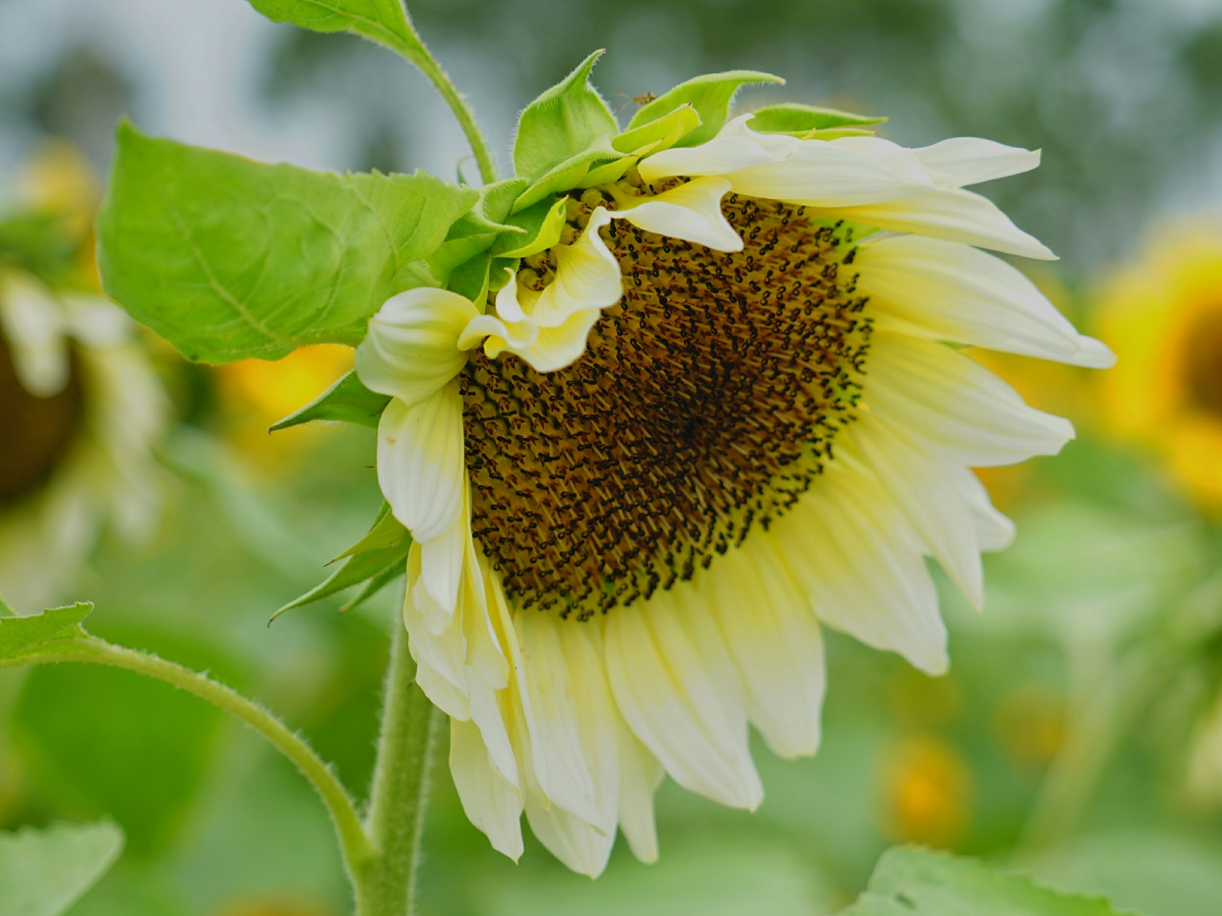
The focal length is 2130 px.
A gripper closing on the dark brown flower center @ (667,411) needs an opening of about 113 millimetres.
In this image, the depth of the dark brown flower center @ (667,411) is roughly 505 millimetres.
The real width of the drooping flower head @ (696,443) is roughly 184 millimetres.
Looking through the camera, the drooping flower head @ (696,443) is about 519 millimetres away.
